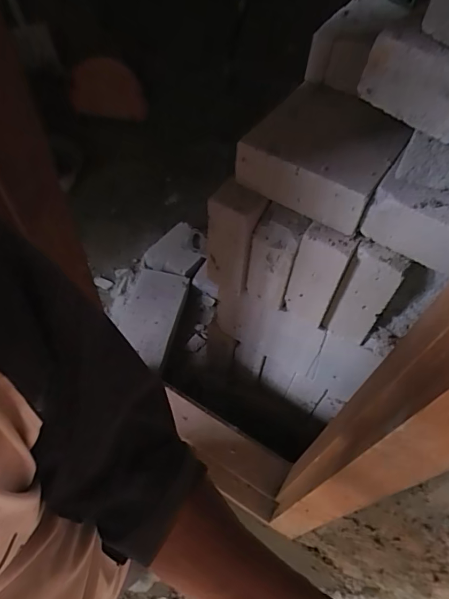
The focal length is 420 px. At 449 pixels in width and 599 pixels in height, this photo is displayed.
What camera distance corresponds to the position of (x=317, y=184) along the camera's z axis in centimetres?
54.6

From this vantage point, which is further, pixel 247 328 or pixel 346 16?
pixel 247 328

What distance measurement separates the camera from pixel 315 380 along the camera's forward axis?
0.870m

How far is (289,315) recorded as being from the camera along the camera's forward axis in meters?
0.740

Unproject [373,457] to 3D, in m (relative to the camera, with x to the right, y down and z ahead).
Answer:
(0.107, 0.114, 0.301)

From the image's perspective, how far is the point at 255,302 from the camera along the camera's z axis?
76.3 centimetres

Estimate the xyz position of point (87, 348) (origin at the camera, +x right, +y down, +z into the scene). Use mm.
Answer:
(-96, 35, 292)

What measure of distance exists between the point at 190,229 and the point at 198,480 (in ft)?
4.548

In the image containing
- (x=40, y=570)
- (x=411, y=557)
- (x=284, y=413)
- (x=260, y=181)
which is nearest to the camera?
(x=40, y=570)

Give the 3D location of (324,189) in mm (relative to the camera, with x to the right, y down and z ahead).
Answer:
(130, -144, 546)

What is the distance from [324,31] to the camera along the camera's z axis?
604 mm

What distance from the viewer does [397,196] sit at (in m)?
0.519

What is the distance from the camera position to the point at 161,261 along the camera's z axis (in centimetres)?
167.7

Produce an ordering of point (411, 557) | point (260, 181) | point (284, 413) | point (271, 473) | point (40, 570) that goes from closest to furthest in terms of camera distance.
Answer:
point (40, 570) < point (411, 557) < point (260, 181) < point (271, 473) < point (284, 413)

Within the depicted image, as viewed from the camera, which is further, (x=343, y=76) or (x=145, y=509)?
(x=343, y=76)

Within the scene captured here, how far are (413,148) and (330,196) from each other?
11.1 centimetres

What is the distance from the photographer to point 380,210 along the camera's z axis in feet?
1.756

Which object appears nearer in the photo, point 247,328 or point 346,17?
point 346,17

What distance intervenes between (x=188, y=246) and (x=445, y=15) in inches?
51.03

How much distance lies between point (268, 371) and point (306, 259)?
416 millimetres

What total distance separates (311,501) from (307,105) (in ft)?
1.881

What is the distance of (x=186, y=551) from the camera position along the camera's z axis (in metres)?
0.340

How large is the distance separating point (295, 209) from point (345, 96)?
208 mm
